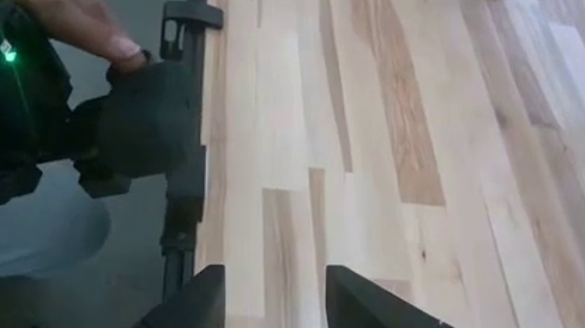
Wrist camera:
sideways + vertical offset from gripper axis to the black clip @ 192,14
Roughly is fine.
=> Left: 0.05 m, up: 0.07 m.
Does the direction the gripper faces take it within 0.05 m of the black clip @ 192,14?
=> No.
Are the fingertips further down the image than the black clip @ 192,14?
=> Yes.
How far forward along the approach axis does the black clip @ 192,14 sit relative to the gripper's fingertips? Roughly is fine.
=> 0.40 m.
